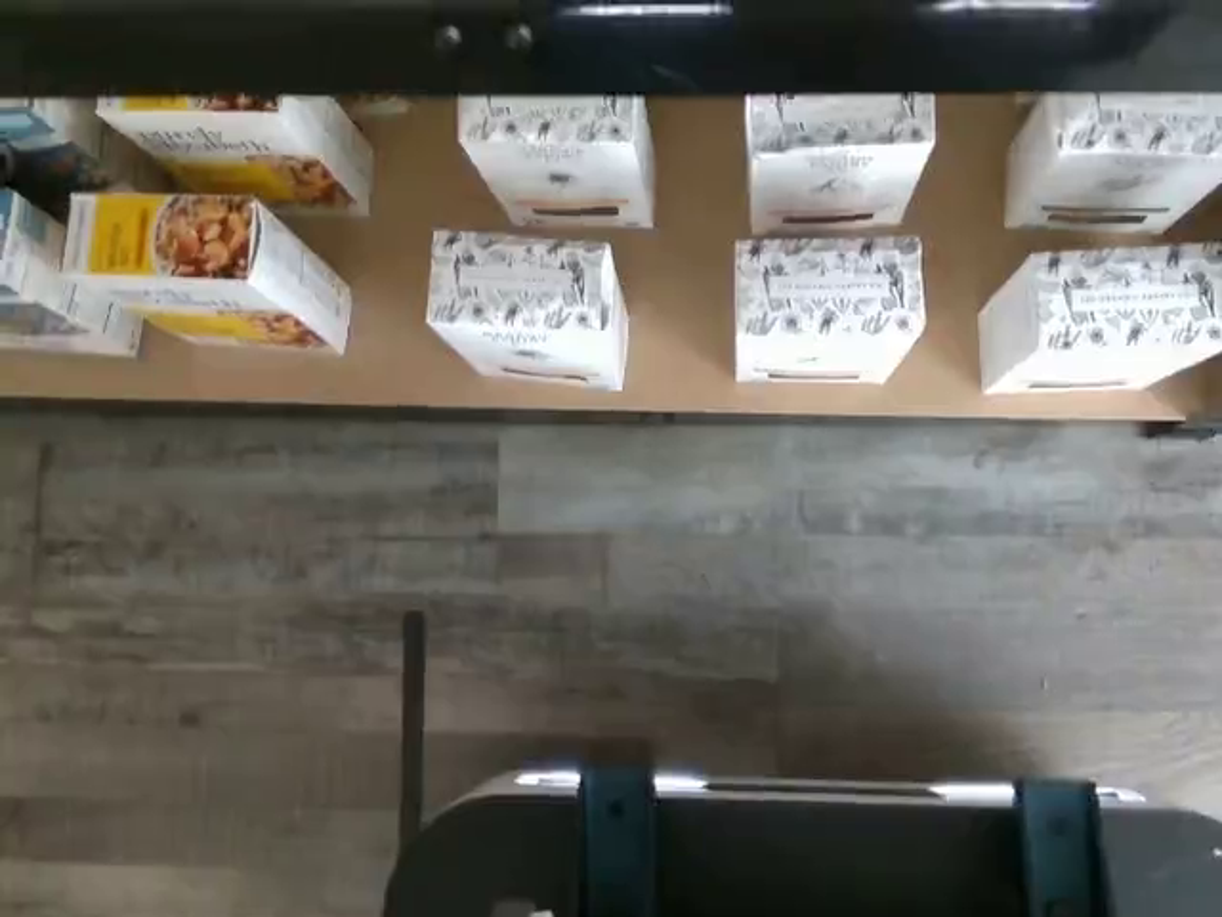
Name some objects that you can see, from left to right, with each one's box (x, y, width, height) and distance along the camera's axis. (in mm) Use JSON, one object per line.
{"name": "white and yellow food box", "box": [0, 189, 143, 168], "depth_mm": 862}
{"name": "white and yellow food box", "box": [0, 97, 170, 123], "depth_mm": 854}
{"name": "white and yellow food box", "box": [65, 193, 286, 160], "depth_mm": 783}
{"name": "white and yellow food box", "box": [97, 96, 275, 118], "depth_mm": 868}
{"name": "white patterned box", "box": [428, 231, 200, 159], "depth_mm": 779}
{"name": "white patterned box", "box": [458, 96, 195, 131], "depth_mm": 856}
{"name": "white patterned box", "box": [735, 237, 191, 147], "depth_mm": 765}
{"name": "white patterned box", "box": [747, 94, 189, 141], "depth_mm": 813}
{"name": "white patterned box", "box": [980, 243, 242, 151], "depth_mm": 743}
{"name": "white patterned box", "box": [1004, 94, 218, 139], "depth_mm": 794}

